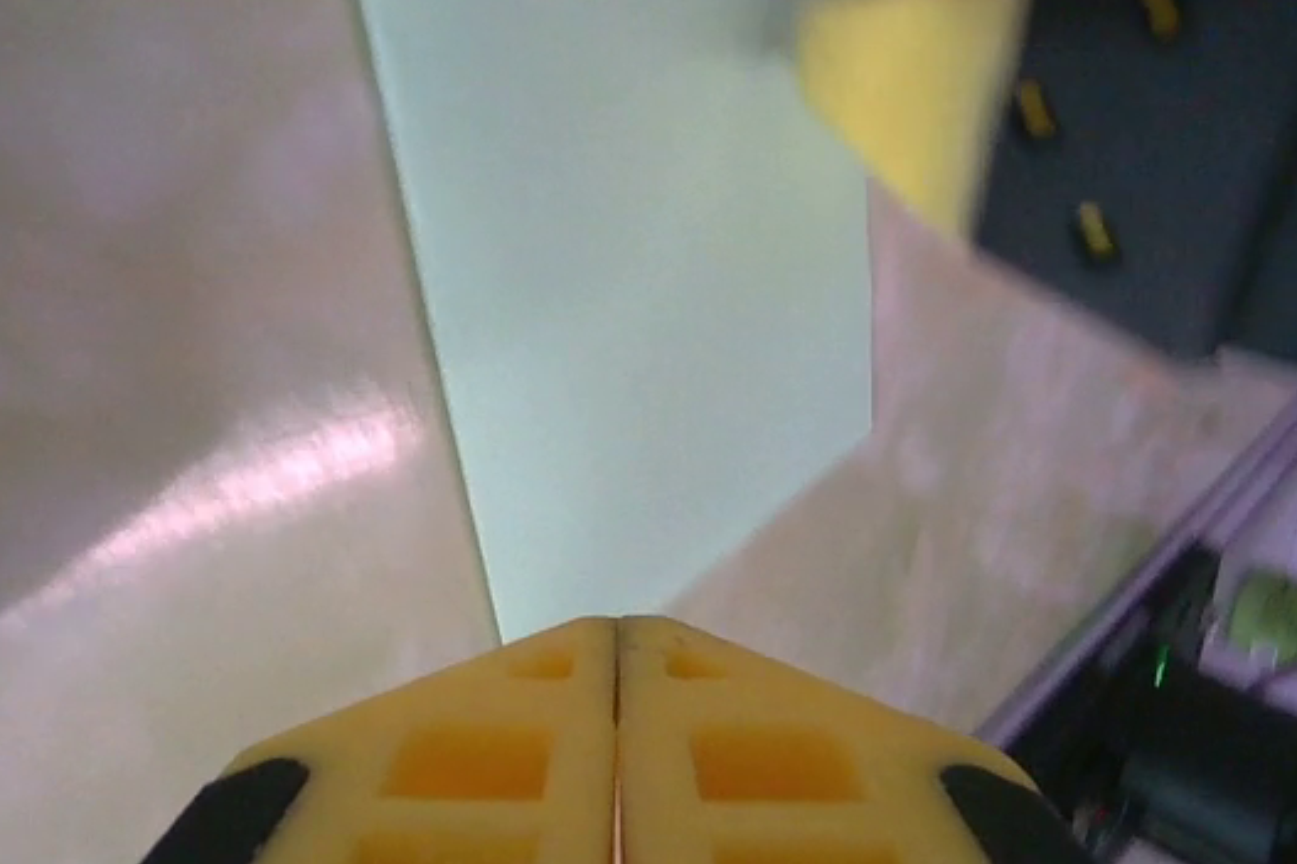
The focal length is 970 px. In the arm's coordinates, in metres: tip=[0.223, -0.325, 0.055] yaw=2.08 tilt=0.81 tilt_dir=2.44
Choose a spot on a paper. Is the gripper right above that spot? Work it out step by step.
Paper: pixel (609, 156)
Going straight down, the gripper lands at: (389, 471)
Offset right in the picture ≈ 0.036 m
Offset up in the picture ≈ 0.038 m
Picture right, in the arm's axes = (cos(yaw), sin(yaw)) = (cos(2.08), sin(2.08)) = (-0.487, 0.873)
Picture up, in the arm's axes = (-sin(yaw), cos(yaw)) = (-0.873, -0.487)
Move = offset right * picture right + offset up * picture up = 0.036 * (-0.487, 0.873) + 0.038 * (-0.873, -0.487) = (-0.051, 0.013) m
Goal = tip + move = (0.223, -0.325) + (-0.051, 0.013) = (0.172, -0.312) m
Length of the move = sqrt((-0.051)^2 + 0.013^2) = 0.053 m
Lined up (within 0.02 m)? 0.053 >= 0.02, so no
